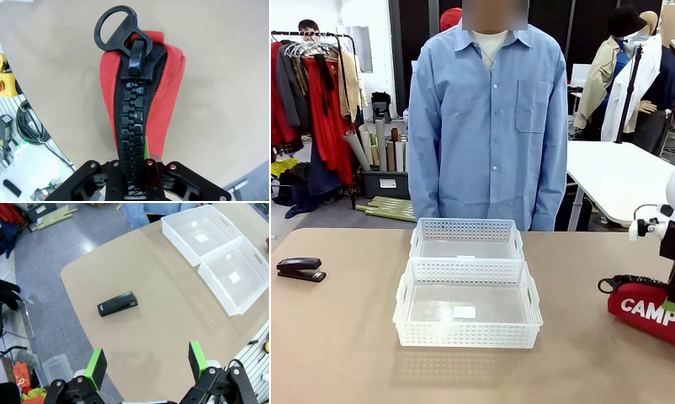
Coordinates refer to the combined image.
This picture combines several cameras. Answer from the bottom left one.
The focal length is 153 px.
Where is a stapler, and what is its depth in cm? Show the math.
Position in the image: (117, 304)
Edge pixels: (98, 310), (135, 297)
Span in the image = √((135 - 98)² + (310 - 297)²) = 39 px
Actual span ≈ 11.5 cm
Depth = focal length × actual span / span in the image = 153 × 11.5 / 39 = 45.1 cm
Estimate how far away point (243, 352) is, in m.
0.526
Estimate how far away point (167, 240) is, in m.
0.543
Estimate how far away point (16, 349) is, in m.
1.219
